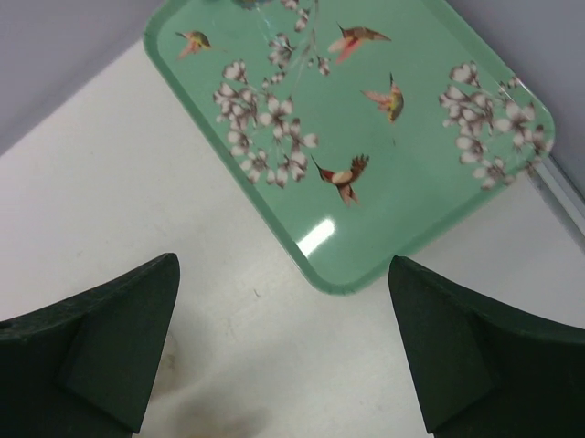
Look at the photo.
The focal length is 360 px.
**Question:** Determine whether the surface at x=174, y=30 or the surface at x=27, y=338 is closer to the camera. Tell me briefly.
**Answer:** Closer: the surface at x=27, y=338

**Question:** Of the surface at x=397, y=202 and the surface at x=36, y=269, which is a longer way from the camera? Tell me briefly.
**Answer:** the surface at x=36, y=269

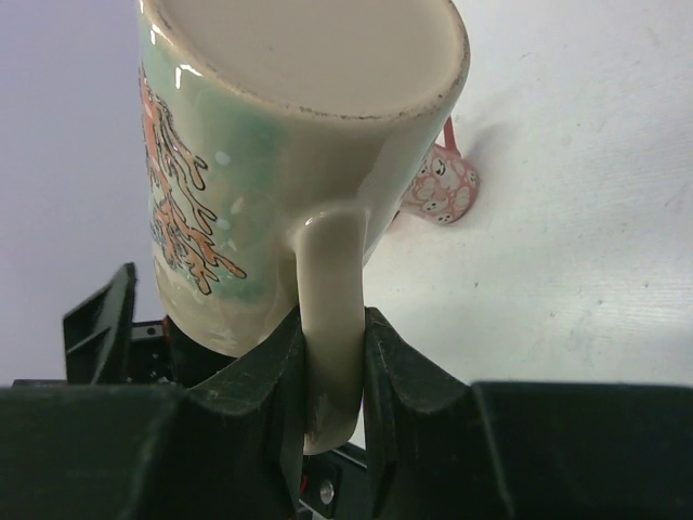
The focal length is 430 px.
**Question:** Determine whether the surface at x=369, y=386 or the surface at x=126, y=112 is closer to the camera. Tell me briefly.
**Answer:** Closer: the surface at x=369, y=386

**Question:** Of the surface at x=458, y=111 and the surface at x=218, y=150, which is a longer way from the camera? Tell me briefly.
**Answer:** the surface at x=458, y=111

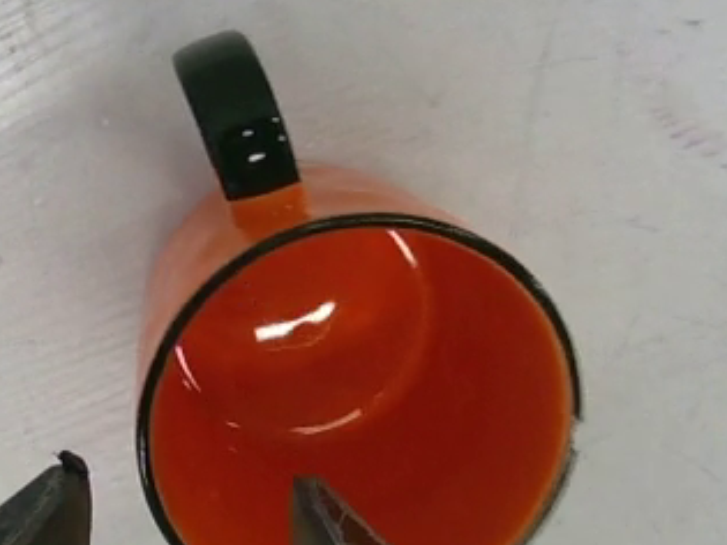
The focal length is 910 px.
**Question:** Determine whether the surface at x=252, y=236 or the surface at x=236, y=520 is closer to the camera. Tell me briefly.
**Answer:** Closer: the surface at x=252, y=236

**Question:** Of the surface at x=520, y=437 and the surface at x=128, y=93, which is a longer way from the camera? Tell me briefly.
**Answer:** the surface at x=128, y=93

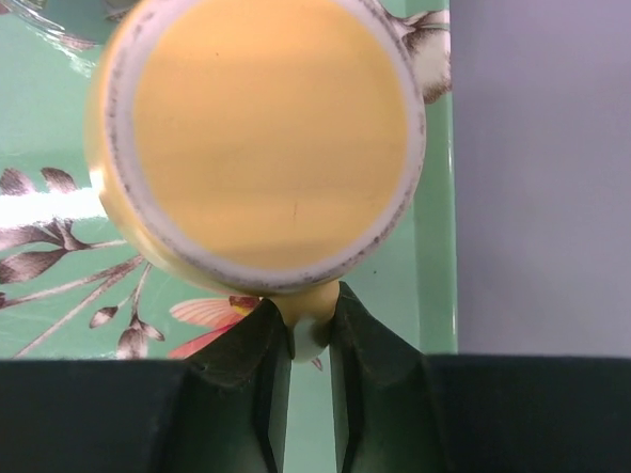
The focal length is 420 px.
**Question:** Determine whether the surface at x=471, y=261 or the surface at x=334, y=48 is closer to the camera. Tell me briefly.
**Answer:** Closer: the surface at x=334, y=48

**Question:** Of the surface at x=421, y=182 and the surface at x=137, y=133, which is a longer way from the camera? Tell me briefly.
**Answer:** the surface at x=421, y=182

